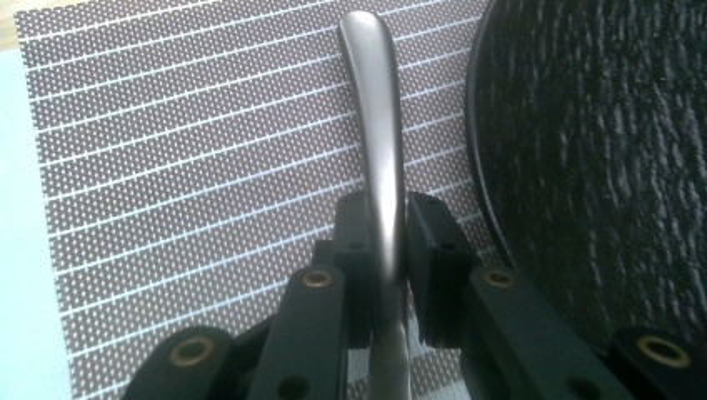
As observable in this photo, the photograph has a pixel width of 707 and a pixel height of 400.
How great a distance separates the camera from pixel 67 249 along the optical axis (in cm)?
11.6

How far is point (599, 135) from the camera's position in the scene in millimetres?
127

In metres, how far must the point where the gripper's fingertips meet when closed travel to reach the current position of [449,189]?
0.03

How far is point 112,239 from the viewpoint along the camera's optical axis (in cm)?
11.8

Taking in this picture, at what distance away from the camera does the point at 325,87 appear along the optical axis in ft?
0.45

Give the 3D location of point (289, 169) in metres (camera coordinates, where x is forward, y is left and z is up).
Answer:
(0.128, 0.023, 0.011)

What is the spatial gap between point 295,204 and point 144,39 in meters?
0.09

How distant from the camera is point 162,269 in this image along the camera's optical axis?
0.12 m

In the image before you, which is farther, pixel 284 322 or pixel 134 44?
pixel 134 44

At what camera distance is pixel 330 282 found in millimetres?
70

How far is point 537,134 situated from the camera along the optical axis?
0.12 metres

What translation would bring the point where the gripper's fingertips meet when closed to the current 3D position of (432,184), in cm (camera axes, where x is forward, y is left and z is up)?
(1.7, -1.9, 1.3)

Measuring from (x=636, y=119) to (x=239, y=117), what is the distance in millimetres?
144

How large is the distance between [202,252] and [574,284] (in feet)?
0.38

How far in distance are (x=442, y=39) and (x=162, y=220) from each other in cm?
12.6

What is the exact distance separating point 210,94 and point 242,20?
0.03m

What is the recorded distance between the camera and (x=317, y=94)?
0.14 metres

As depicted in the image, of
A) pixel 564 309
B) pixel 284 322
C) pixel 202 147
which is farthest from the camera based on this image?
pixel 202 147

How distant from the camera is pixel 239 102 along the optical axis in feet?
0.44

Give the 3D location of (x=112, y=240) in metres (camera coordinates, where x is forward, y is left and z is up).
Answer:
(0.118, 0.079, -0.013)

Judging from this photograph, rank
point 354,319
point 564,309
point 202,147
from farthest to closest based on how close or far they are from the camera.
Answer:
1. point 202,147
2. point 564,309
3. point 354,319

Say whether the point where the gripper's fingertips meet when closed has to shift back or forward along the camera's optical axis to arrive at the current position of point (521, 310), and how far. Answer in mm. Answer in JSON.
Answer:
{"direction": "back", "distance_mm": 52}

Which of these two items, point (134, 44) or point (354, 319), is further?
point (134, 44)

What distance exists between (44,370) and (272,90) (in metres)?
0.11

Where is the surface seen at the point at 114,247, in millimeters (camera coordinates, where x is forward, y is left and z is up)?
(118, 78, -15)

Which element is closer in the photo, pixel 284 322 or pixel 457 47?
pixel 284 322

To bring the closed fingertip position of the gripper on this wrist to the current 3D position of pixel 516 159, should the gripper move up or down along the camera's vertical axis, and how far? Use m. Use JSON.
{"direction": "up", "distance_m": 0.021}
